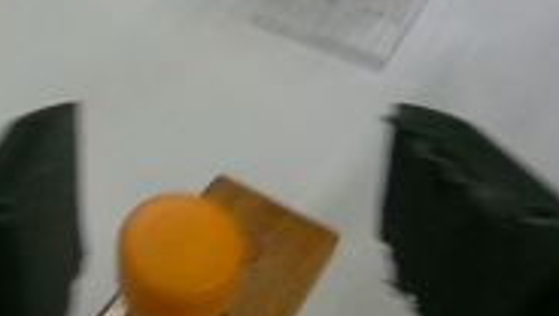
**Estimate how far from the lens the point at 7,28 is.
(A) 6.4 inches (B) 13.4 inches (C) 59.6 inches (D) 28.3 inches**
B

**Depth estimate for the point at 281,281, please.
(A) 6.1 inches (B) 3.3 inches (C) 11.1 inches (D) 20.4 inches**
A

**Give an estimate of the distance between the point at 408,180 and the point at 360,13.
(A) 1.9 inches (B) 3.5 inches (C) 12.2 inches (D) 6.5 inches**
C

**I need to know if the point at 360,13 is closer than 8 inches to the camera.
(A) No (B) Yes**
A

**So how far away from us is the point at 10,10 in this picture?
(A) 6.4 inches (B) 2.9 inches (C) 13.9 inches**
C

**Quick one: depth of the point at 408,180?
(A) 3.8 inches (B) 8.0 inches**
A

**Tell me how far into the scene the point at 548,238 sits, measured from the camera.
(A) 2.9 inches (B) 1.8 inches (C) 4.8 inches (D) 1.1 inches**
A

